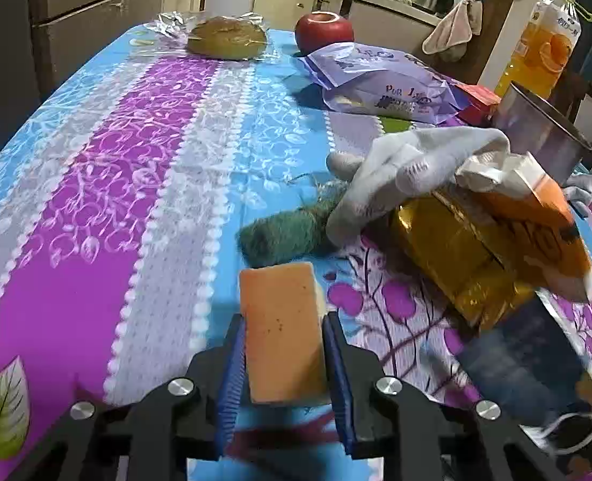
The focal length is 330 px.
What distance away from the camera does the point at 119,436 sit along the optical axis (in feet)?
0.195

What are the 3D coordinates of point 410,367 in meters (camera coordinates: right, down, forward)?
(0.057, 0.062, 0.147)

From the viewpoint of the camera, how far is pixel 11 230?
0.141 m

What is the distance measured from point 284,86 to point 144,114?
147 millimetres

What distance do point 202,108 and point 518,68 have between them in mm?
495

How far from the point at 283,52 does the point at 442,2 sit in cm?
146.3

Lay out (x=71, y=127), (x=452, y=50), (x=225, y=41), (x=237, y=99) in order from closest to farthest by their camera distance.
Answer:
(x=71, y=127) < (x=237, y=99) < (x=225, y=41) < (x=452, y=50)

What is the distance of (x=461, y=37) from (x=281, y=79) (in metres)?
1.230

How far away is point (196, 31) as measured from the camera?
32.4cm

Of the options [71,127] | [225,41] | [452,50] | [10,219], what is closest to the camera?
[10,219]

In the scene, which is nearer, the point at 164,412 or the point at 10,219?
the point at 164,412

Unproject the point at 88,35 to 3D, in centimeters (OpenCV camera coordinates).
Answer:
(-42.3, -42.6, 47.8)

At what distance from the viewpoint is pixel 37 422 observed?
3.51 inches

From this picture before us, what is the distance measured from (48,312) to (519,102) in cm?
46.0

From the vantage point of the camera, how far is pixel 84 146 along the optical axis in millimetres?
198

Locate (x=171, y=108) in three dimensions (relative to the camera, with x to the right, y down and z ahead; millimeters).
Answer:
(-104, -111, 247)

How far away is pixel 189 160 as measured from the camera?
0.208m

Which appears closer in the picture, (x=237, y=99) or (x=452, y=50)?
(x=237, y=99)

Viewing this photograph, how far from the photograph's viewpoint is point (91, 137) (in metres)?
0.205

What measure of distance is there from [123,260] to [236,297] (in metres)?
0.061

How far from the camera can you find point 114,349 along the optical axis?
121mm

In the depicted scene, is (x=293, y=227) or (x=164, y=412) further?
(x=293, y=227)

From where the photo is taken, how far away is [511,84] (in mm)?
304
